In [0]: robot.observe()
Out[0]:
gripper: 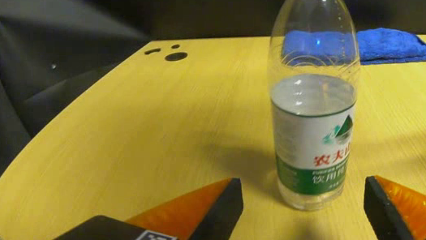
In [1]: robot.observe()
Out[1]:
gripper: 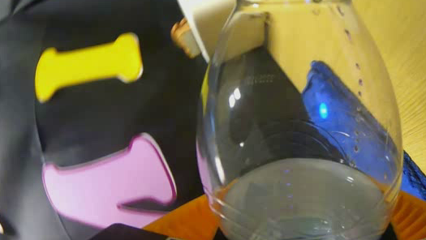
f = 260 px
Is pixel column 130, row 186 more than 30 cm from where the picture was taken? Yes
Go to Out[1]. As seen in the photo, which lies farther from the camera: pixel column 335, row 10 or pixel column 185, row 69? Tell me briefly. Pixel column 185, row 69 is more distant.
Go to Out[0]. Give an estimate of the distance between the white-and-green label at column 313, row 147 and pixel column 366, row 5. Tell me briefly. Around 49.0 cm.
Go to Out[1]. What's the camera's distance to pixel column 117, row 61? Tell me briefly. Pixel column 117, row 61 sits about 55.6 cm away.
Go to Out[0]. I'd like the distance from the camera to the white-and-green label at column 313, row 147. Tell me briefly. Around 16.0 cm.
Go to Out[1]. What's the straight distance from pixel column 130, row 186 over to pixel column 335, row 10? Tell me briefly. Close to 43.0 cm.
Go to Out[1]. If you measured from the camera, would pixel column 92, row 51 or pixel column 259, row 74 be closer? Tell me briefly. Pixel column 259, row 74, it seems.
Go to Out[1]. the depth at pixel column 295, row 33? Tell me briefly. Around 6.3 cm.
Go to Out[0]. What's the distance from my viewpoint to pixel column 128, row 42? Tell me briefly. Estimated at 63.3 cm.
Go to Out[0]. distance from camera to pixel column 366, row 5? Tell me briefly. 43.9 cm or so.
